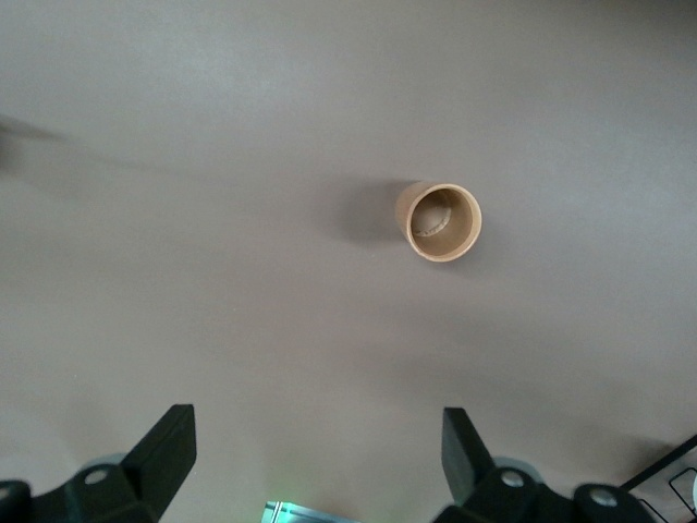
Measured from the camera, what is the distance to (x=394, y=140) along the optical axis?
1.794 ft

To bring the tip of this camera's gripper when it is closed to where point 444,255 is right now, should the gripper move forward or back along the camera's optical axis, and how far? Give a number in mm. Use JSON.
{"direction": "forward", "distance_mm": 308}

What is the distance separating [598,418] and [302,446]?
0.460 metres

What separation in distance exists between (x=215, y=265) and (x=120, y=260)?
5.30 inches

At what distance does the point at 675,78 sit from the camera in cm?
52.6

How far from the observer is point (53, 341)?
2.034ft

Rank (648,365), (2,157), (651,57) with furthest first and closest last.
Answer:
(648,365), (2,157), (651,57)

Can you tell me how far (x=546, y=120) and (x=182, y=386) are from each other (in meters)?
0.635

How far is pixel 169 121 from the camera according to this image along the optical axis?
544 mm

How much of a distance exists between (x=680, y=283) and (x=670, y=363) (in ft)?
0.405

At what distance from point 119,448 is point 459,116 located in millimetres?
711

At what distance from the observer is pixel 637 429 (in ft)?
2.123

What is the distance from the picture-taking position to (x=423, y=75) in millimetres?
528

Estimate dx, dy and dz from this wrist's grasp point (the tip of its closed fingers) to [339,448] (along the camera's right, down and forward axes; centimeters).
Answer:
(-0.8, 23.1, 49.5)

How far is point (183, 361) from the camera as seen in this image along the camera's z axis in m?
0.625

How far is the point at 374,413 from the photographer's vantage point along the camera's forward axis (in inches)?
25.35

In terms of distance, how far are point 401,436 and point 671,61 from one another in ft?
2.053

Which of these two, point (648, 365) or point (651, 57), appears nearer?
point (651, 57)

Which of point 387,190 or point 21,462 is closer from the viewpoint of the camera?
point 387,190

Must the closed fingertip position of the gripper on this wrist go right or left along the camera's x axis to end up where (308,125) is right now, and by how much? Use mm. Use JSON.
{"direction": "left", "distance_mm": 44}

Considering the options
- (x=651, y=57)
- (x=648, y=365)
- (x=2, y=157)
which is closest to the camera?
(x=651, y=57)

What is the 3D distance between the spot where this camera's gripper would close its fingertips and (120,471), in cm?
7.4

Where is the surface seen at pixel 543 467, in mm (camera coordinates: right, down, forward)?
(307, 326, 665)

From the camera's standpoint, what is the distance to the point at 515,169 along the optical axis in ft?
1.819

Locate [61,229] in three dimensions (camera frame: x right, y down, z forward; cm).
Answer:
(-40.2, -4.7, 57.9)

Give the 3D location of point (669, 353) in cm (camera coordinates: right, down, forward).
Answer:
(46.9, 13.3, 61.6)

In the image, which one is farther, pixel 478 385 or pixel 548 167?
pixel 478 385
